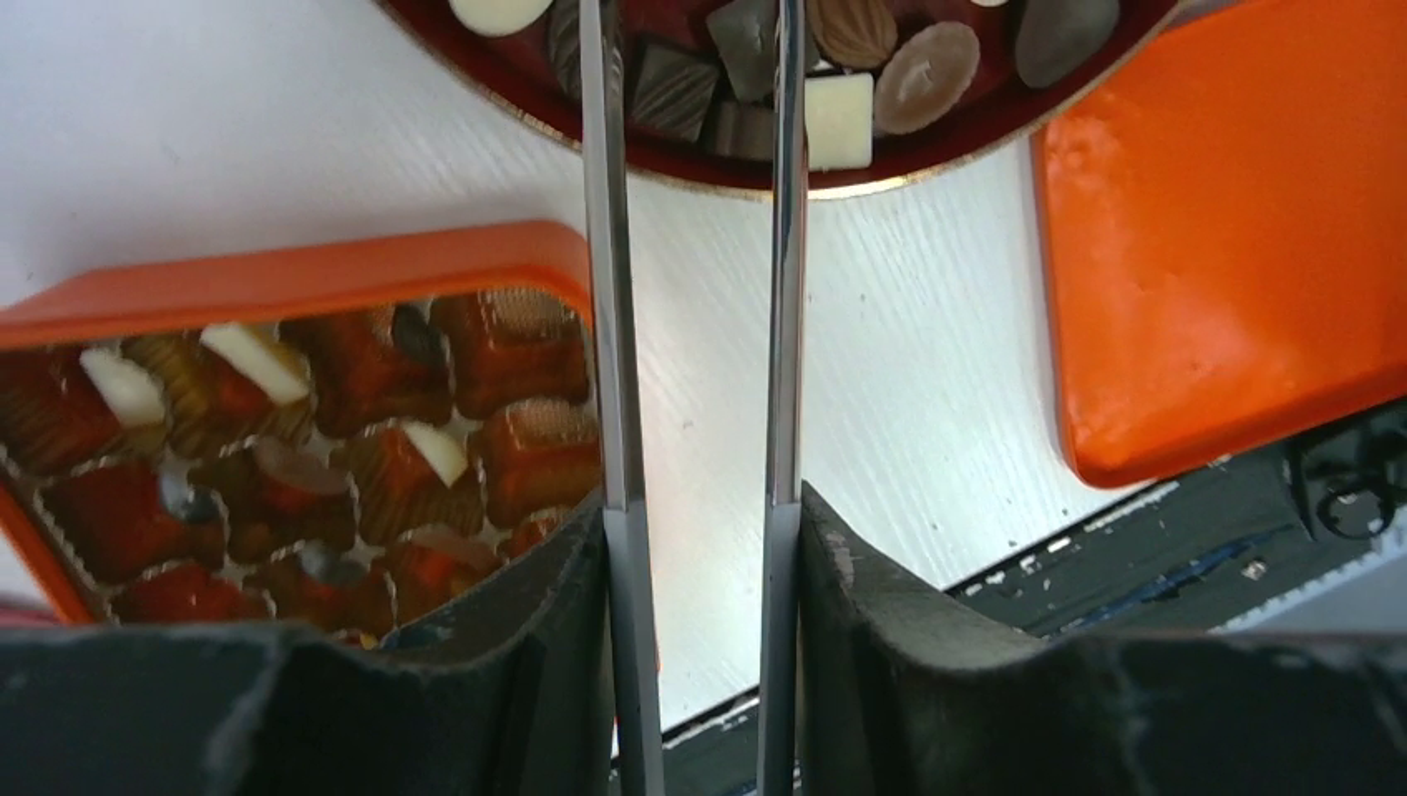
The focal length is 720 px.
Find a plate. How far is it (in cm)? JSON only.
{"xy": [1004, 108], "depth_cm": 22.8}
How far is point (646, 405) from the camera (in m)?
0.283
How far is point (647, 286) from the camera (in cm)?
26.1
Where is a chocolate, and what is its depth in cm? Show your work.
Position in the image: (676, 75)
Edges: (657, 131), (684, 49)
Span in the image = sqrt((684 - 657)^2 + (131 - 49)^2) = 86 px
Real span: about 2.4 cm
Depth = focal length * real span / span in the image = 720 * 2.4 / 86 = 20.1 cm
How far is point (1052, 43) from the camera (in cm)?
22.0
